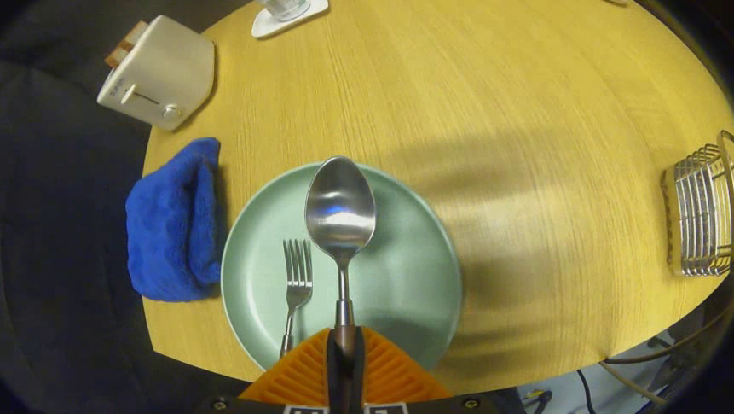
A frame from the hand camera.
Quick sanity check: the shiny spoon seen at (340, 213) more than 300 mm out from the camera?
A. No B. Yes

A

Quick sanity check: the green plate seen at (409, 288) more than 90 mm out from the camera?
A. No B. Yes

B

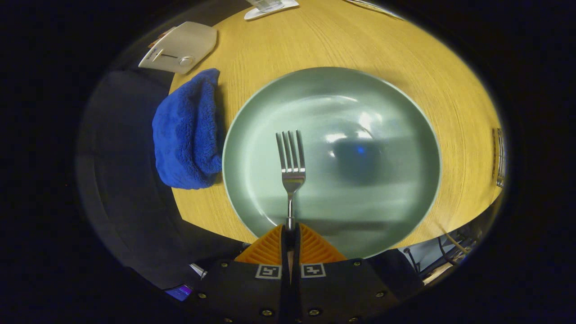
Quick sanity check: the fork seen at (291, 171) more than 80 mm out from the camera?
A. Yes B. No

A

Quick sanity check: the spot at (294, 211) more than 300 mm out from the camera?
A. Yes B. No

B

